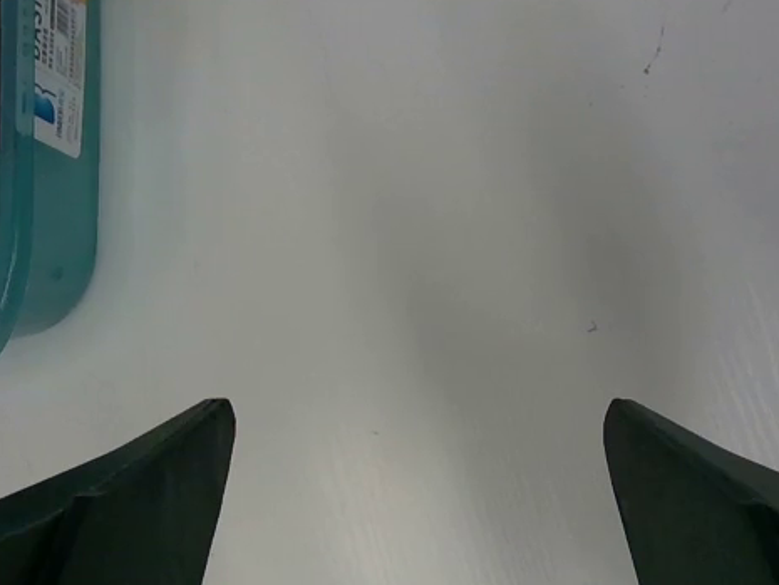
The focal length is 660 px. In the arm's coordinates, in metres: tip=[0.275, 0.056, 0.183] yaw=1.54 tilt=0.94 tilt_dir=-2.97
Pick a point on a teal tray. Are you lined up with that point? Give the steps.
Teal tray: at (20, 274)
Where the gripper would land, going straight down: (515, 385)
Gap right in the image: about -0.209 m
Gap up in the image: about 0.053 m
Image right, in the arm's axes = (cos(yaw), sin(yaw)) = (cos(1.54), sin(1.54)) = (0.031, 1.000)
Image up, in the arm's axes = (-sin(yaw), cos(yaw)) = (-1.000, 0.031)
Move = gap right * image right + gap up * image up = -0.209 * (0.031, 1.000) + 0.053 * (-1.000, 0.031) = (-0.059, -0.207) m
Goal = tip + move = (0.275, 0.056) + (-0.059, -0.207) = (0.216, -0.151) m
Distance to move = sqrt((-0.059)^2 + (-0.207)^2) = 0.215 m
Lined up (within 0.02 m)? 0.215 >= 0.02, so no
